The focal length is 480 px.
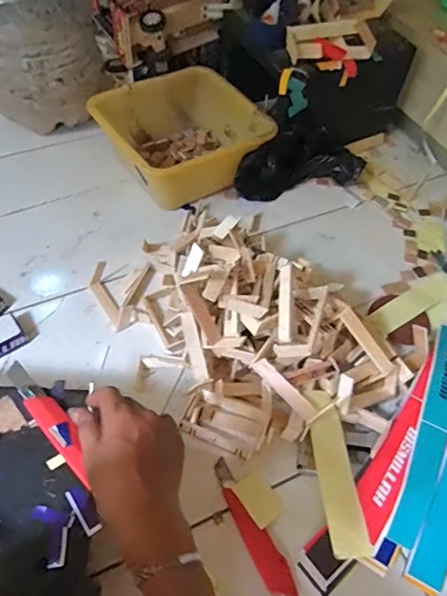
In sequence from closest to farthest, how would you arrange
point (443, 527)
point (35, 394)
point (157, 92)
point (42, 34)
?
1. point (35, 394)
2. point (443, 527)
3. point (42, 34)
4. point (157, 92)

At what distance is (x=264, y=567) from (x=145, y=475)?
0.834ft

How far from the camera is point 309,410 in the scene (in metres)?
0.60

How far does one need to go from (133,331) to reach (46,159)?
1.459 feet

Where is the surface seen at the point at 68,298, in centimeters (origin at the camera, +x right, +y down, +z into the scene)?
(-24.6, 0.1, 75.2)

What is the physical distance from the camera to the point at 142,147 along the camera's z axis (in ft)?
3.09

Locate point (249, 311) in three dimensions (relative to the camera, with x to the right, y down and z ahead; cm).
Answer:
(3.4, 1.8, 61.0)

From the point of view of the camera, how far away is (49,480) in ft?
1.52

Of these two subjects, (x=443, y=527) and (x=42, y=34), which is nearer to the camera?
(x=443, y=527)

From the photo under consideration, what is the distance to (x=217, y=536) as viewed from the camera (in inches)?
22.15

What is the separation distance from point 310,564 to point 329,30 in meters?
0.82

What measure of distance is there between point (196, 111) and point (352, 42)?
12.47 inches

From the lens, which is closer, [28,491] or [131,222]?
[28,491]

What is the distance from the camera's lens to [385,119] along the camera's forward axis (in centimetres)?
96.5

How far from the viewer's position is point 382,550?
55.2 cm

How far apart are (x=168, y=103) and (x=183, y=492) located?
2.375 ft

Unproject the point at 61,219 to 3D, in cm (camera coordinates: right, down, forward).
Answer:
(-29.2, -14.2, 85.9)

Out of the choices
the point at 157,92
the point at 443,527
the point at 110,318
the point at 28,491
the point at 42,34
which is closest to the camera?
the point at 28,491

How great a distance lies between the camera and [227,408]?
0.65 meters

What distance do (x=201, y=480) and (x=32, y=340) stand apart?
32.1 centimetres

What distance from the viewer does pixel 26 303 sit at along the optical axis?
2.440ft

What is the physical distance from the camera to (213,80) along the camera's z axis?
0.92 m

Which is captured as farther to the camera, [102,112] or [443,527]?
[102,112]
